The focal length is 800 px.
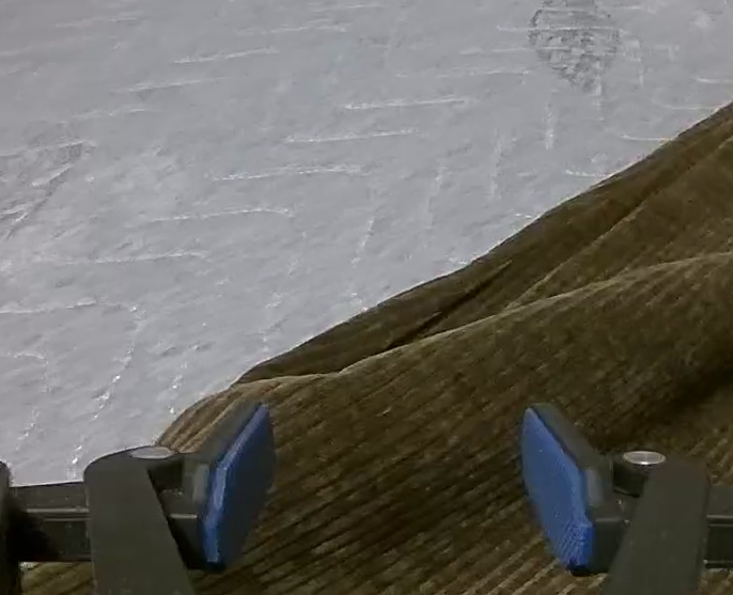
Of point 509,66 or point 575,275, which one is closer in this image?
point 575,275

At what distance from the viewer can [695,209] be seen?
0.37 m

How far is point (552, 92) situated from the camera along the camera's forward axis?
1.642 feet

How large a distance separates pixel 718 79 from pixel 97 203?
0.42m

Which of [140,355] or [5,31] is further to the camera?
[5,31]

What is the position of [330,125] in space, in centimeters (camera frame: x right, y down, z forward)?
(-2.3, -10.7, 49.2)

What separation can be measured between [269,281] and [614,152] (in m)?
0.21

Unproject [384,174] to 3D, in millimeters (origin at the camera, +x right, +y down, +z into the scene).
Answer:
(10, -70, 451)

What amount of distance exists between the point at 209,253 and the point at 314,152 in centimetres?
10.0

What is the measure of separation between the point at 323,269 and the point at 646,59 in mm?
302

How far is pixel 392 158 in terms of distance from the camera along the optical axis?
46.2 cm

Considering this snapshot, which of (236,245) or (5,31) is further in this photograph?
(5,31)

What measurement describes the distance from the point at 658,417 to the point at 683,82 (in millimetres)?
298

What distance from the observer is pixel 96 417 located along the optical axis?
0.34 metres

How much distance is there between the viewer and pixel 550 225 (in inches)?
14.32

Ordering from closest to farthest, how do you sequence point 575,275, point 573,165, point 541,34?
point 575,275, point 573,165, point 541,34

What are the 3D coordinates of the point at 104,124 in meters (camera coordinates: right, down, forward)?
(-0.178, -0.115, 0.510)

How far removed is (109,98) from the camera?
53.4 cm

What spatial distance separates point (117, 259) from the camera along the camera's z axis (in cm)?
41.4

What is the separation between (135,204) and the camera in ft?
1.47

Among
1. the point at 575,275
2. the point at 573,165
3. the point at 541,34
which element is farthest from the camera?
the point at 541,34

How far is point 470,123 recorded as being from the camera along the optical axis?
48.0 centimetres

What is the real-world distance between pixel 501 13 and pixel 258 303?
1.129 feet
